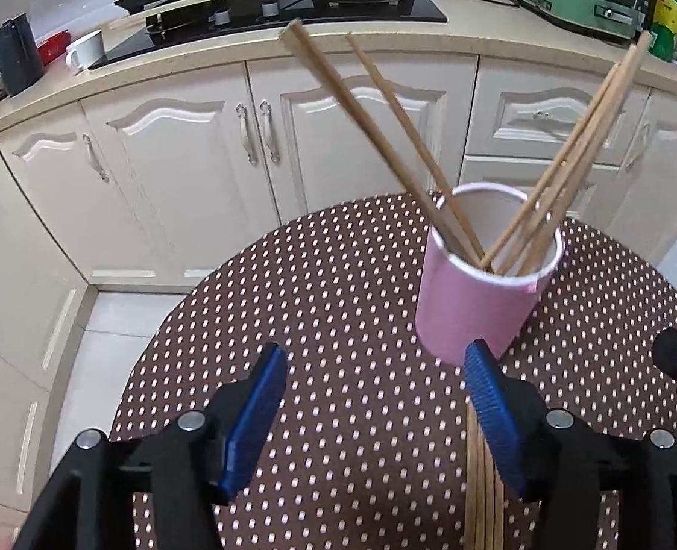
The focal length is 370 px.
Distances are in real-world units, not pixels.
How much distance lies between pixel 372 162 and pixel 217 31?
413 mm

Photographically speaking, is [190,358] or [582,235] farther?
[582,235]

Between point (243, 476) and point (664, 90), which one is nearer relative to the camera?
point (243, 476)

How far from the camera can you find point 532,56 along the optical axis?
1.629 ft

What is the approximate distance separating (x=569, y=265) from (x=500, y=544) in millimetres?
256

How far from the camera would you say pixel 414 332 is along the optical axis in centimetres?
28.4

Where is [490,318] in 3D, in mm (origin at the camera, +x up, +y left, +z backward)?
(-27, -89, -205)

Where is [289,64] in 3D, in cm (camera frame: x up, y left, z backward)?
(35.5, 9.1, -56.0)

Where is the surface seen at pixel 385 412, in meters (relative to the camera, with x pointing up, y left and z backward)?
(-0.097, -0.031, -0.249)

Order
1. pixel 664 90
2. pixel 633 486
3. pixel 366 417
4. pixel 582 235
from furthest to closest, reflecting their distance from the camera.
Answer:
1. pixel 664 90
2. pixel 582 235
3. pixel 366 417
4. pixel 633 486

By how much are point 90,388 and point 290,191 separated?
0.941m

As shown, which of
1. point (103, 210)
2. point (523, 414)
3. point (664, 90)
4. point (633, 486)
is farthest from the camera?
point (103, 210)

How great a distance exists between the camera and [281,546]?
7.63 inches

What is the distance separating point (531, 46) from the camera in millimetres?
481

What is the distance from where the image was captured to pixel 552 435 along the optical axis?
0.066 metres

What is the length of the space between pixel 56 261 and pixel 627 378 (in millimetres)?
1391

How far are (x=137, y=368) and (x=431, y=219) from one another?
0.865ft

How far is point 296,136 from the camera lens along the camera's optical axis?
68.1 cm

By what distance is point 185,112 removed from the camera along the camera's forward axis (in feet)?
2.093

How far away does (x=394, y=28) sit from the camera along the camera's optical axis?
511 mm

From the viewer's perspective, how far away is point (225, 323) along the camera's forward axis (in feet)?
0.992

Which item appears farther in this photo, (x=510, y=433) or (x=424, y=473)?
(x=424, y=473)

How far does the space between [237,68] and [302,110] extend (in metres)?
0.146
